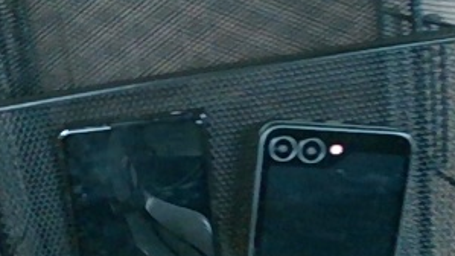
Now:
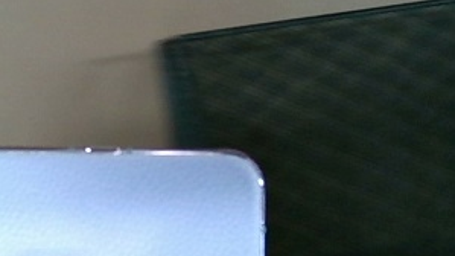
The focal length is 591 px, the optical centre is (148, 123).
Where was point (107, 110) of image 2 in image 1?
out of view
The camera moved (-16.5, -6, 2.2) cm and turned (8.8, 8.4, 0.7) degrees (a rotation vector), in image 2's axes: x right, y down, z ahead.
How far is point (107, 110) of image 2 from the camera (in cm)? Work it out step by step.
Same point in image 1: out of view, so can't triangulate
Depth by eye: about 35.7 cm
